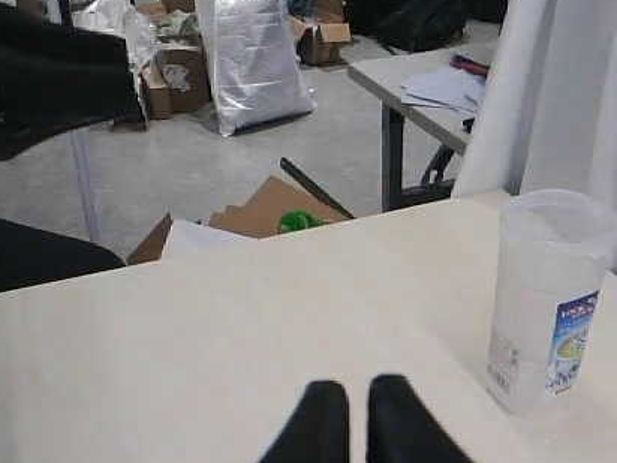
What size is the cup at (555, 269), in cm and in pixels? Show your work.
Actual size: about 17.0 cm
Opposite edges: (544, 403), (562, 191)
Size in the image = sqrt((562 - 544)^2 + (403 - 191)^2) = 213 px
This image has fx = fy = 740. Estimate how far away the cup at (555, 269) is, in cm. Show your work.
Distance = focal length * actual size / size in the image = 740 * 17.0 / 213 = 59.1 cm
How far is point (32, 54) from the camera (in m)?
0.37
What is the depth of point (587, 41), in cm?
77.1
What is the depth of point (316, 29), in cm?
374.2
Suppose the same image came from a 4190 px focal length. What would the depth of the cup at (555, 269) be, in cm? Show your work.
Distance = focal length * actual size / size in the image = 4190 * 17.0 / 213 = 334.4 cm
